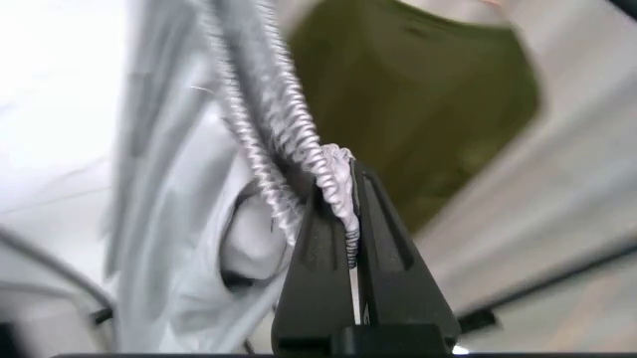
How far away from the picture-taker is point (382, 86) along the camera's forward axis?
1.639 ft

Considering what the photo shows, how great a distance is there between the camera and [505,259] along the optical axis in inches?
42.88

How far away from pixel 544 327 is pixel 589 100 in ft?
2.408

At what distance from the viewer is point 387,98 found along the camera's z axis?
51.1cm

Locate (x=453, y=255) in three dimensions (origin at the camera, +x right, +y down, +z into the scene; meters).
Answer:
(0.509, 0.281, 1.192)

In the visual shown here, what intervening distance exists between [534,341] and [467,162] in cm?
92.2

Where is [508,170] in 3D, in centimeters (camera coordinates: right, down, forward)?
(60.4, -2.7, 101.0)

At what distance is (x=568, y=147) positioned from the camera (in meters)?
0.889

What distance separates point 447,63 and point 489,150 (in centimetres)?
17.9

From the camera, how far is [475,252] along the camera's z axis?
113.8cm

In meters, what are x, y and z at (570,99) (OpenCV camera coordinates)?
(0.685, -0.213, 0.858)

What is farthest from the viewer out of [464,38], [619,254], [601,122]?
[601,122]

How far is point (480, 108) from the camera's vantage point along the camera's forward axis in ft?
1.669

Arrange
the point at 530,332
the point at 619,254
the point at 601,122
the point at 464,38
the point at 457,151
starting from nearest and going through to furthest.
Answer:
the point at 619,254 → the point at 464,38 → the point at 457,151 → the point at 601,122 → the point at 530,332

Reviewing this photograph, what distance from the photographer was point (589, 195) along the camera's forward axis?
885mm

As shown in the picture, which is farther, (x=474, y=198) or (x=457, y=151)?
(x=474, y=198)

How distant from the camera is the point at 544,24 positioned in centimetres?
85.2

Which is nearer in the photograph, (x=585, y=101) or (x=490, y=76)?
(x=490, y=76)

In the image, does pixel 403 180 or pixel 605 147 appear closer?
pixel 403 180

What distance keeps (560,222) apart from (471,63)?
0.756 m

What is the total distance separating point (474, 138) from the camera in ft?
1.781

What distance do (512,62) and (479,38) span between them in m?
0.063

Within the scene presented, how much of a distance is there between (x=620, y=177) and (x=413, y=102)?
725 millimetres
